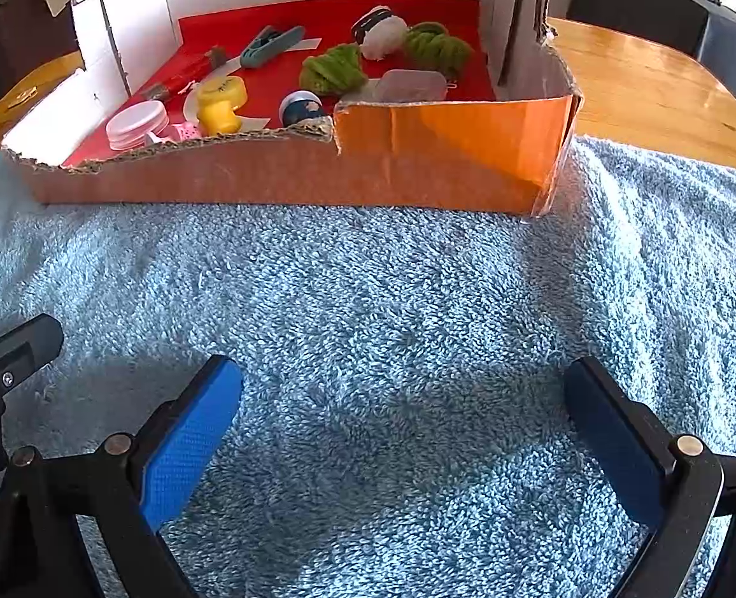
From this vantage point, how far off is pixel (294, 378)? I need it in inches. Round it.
5
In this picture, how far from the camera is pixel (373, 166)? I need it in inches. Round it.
5
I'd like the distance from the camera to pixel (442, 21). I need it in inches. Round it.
9
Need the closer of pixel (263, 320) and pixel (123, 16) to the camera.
pixel (263, 320)
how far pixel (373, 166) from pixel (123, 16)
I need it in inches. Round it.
10
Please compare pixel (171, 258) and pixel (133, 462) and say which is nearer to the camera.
pixel (133, 462)
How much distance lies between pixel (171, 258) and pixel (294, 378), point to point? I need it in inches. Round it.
3
